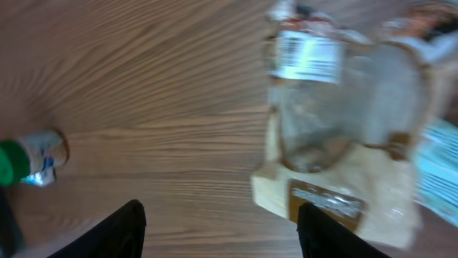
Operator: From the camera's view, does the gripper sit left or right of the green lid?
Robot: right
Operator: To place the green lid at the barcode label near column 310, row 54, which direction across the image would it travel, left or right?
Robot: right
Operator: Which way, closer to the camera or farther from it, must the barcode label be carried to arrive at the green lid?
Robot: farther
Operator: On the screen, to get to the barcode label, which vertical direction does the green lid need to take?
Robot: up
